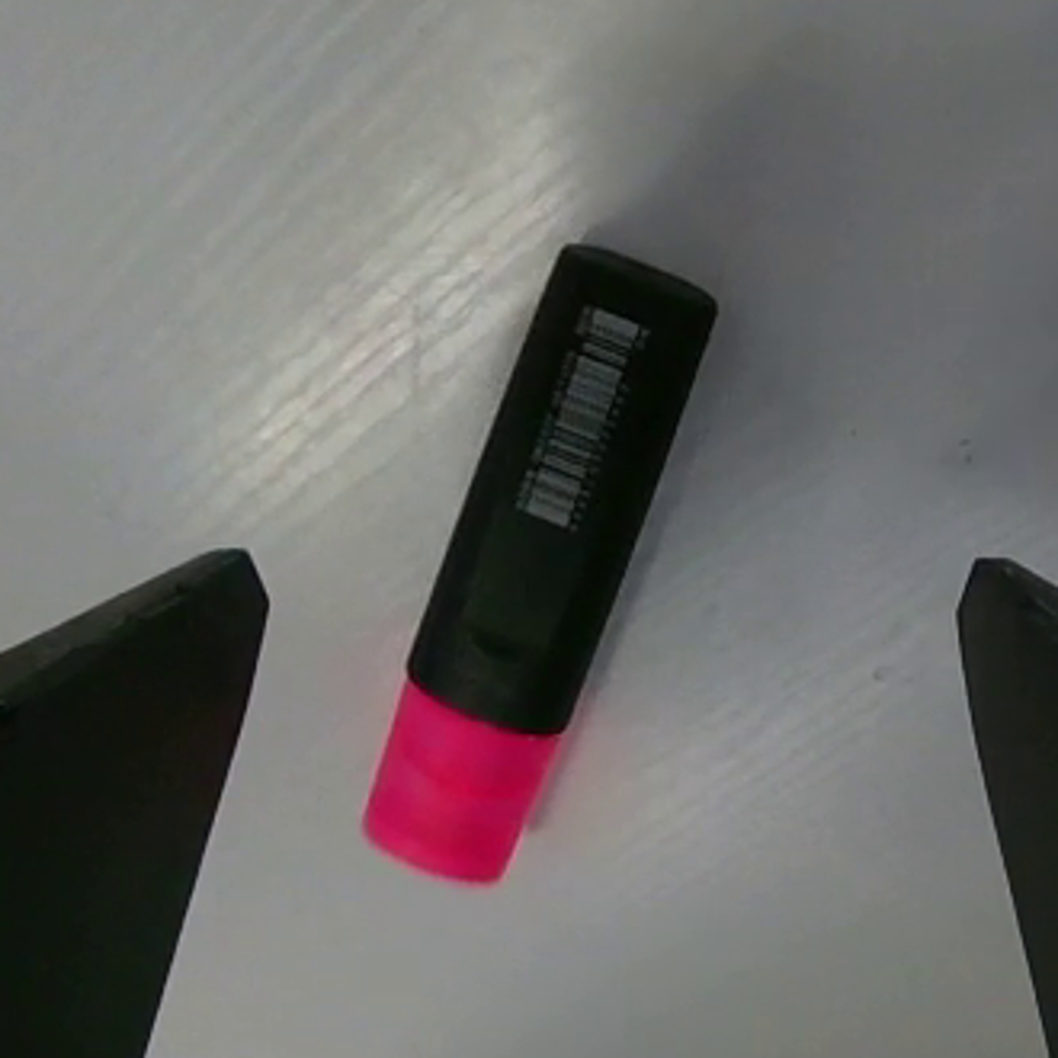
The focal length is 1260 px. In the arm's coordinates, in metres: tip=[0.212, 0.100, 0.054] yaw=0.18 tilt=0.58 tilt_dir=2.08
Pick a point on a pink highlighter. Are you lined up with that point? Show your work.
Pink highlighter: at (594, 405)
Where the gripper would land: (668, 481)
Gap right in the picture ~ -0.010 m
Gap up in the picture ~ 0.013 m
Picture right, in the arm's axes = (cos(yaw), sin(yaw)) = (cos(0.18), sin(0.18)) = (0.984, 0.179)
Picture up, in the arm's axes = (-sin(yaw), cos(yaw)) = (-0.179, 0.984)
Move = gap right * picture right + gap up * picture up = -0.010 * (0.984, 0.179) + 0.013 * (-0.179, 0.984) = (-0.012, 0.011) m
Goal = tip + move = (0.212, 0.100) + (-0.012, 0.011) = (0.200, 0.111) m
Length of the move = sqrt((-0.012)**2 + 0.011**2) = 0.016 m
Lined up (within 0.02 m)? 0.016 < 0.02, so yes
